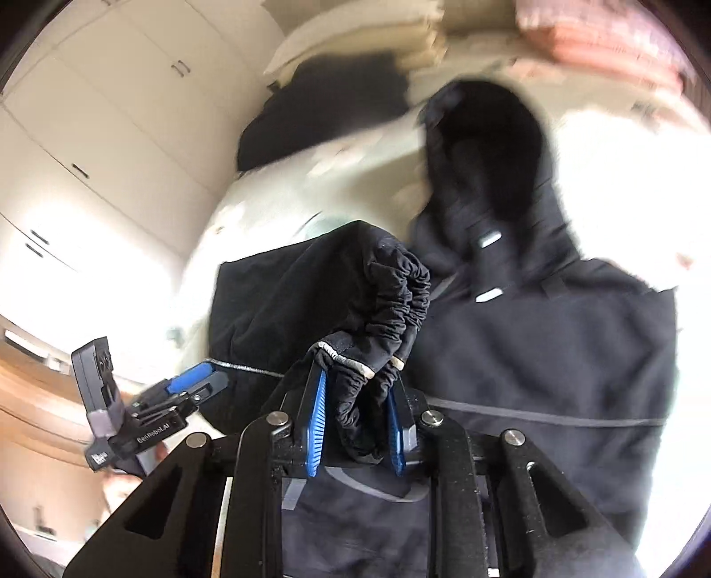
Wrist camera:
As seen in the photo, which lies farther from the camera: point (568, 354) or point (413, 166)? Answer: point (413, 166)
As seen in the photo, which lies farther from the camera: point (368, 213) or point (277, 145)? Answer: point (277, 145)
As seen in the photo, which lies farther from the camera: point (470, 291) or point (187, 387)? Answer: point (470, 291)
How far is point (187, 387) located from point (568, 354)? Answer: approximately 36.7 cm
what depth is point (369, 144) at Answer: approximately 57.9 cm
how far away is point (368, 213) from point (277, 145) Answer: approximately 49.1 cm
